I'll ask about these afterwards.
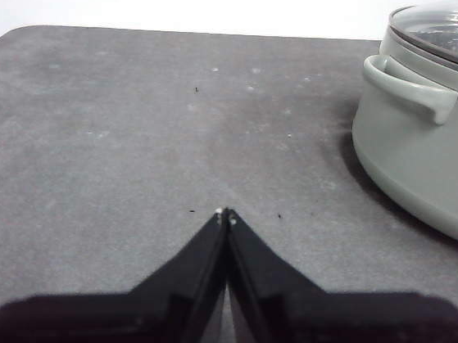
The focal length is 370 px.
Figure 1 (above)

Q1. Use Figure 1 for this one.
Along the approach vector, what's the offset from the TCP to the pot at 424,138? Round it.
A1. 14 cm or so.

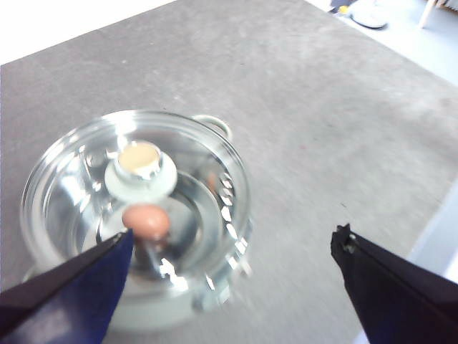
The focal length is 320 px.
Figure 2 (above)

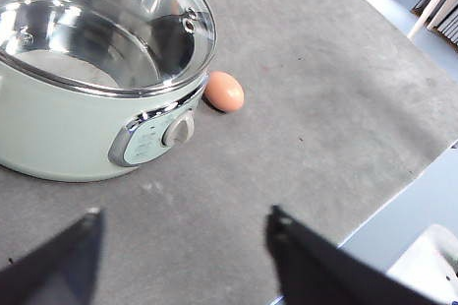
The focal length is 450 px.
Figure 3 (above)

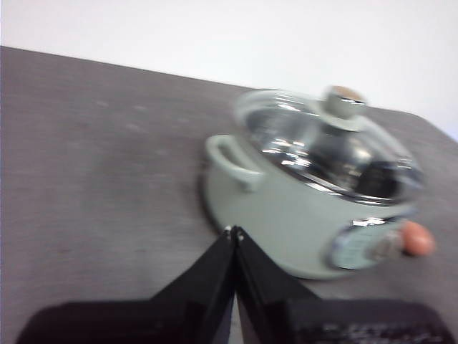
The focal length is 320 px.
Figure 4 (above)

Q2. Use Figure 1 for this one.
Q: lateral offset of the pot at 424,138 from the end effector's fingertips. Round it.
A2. It's 15 cm to the right.

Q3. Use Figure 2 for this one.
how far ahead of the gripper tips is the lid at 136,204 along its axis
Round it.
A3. I'd say 18 cm.

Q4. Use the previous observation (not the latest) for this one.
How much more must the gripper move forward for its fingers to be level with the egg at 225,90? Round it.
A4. Around 42 cm forward.

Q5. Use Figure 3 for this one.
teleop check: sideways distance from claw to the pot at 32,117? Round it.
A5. I'd say 11 cm to the left.

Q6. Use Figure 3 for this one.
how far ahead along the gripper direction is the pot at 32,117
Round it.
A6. 20 cm ahead.

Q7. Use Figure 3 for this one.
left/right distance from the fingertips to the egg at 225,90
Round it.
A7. Looks like 5 cm to the right.

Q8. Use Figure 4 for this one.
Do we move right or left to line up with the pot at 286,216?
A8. I'm going with right.

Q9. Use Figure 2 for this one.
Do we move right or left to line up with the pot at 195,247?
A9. left

